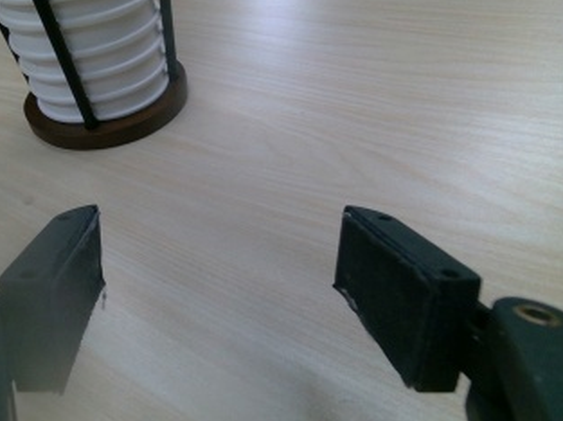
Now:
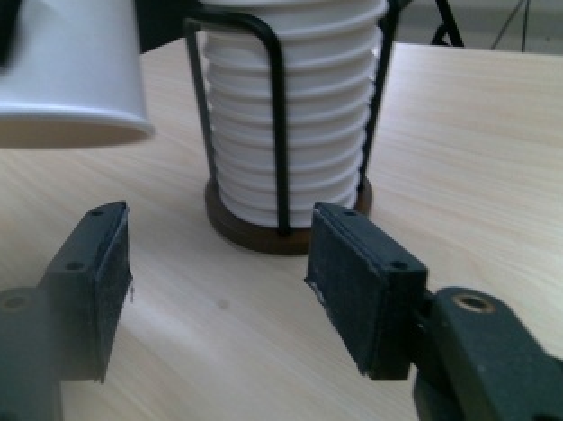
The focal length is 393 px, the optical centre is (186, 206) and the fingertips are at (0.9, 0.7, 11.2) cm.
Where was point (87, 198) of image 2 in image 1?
out of view
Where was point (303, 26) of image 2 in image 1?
out of view
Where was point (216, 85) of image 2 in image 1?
out of view
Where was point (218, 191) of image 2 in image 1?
[36, 99]
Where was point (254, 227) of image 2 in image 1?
[64, 125]
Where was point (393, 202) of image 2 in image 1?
[207, 89]
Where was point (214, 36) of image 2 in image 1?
out of view
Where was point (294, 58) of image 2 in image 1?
out of view
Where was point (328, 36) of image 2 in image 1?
out of view
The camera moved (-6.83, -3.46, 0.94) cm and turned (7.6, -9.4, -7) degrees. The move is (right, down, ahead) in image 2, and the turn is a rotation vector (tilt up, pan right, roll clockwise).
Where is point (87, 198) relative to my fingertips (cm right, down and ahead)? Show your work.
In image 1: out of view, so can't triangulate
Depth ≈ 30.4 cm
Right of the camera = (x - centre x) * depth / focal length = (87 - 186) * 30.4 / 393 = -7.7 cm
Down from the camera = (y - centre y) * depth / focal length = (198 - 206) * 30.4 / 393 = -0.6 cm
From the fingertips = (right, down, depth) - fingertips = (-7.7, -0.6, 30.4) - (0.9, 0.7, 11.2) = (-8.6, -1.3, 19.2) cm
Between the fingers? no
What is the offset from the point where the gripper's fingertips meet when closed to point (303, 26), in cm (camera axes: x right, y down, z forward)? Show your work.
In image 1: out of view, so can't triangulate
Depth ≈ 16.2 cm
Right of the camera = (x - centre x) * depth / focal length = (303 - 186) * 16.2 / 393 = 4.8 cm
Down from the camera = (y - centre y) * depth / focal length = (26 - 206) * 16.2 / 393 = -7.4 cm
From the fingertips = (right, down, depth) - fingertips = (4.8, -7.4, 16.2) - (0.9, 0.7, 11.2) = (3.9, -8.1, 5.0) cm
Between the fingers? no
